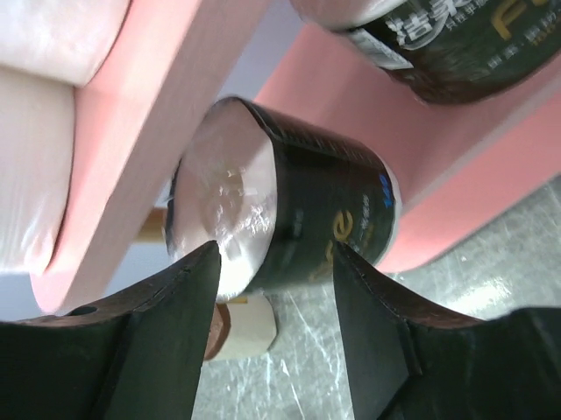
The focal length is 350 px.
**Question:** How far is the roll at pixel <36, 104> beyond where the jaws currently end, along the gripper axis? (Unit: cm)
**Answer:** ~3.5 centimeters

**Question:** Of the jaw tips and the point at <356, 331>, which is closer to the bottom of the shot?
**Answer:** The point at <356, 331>

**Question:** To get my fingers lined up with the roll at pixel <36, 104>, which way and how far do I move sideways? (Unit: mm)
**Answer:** Left: 94 millimeters

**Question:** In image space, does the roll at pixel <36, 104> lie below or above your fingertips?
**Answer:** Above

